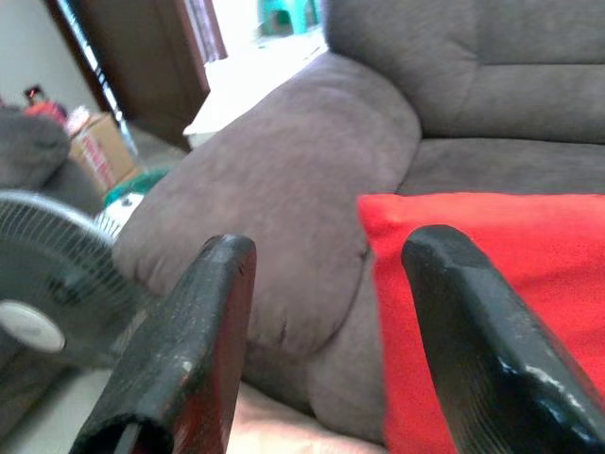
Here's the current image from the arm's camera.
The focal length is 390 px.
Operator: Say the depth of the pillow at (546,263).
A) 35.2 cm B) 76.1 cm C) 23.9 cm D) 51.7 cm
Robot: C
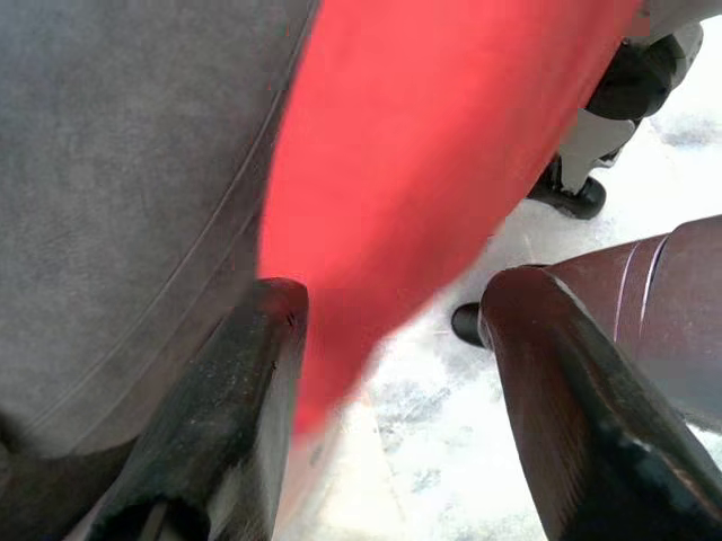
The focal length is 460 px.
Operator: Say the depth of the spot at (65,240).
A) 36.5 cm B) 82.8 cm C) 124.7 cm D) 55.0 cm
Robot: A
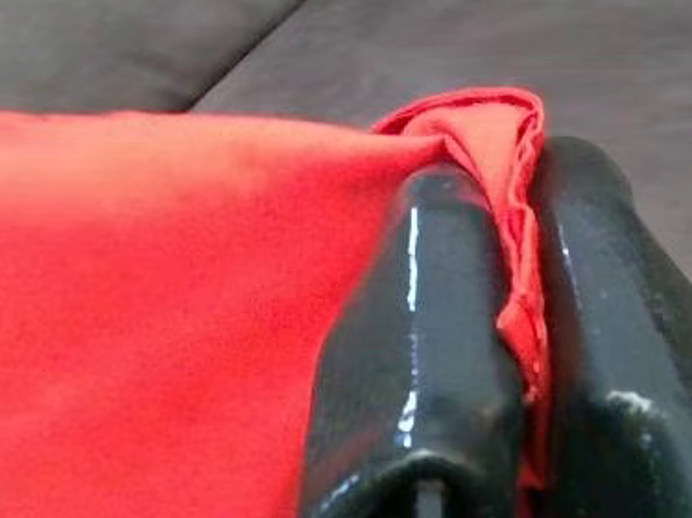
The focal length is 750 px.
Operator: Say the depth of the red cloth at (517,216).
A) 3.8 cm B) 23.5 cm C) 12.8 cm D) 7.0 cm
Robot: D
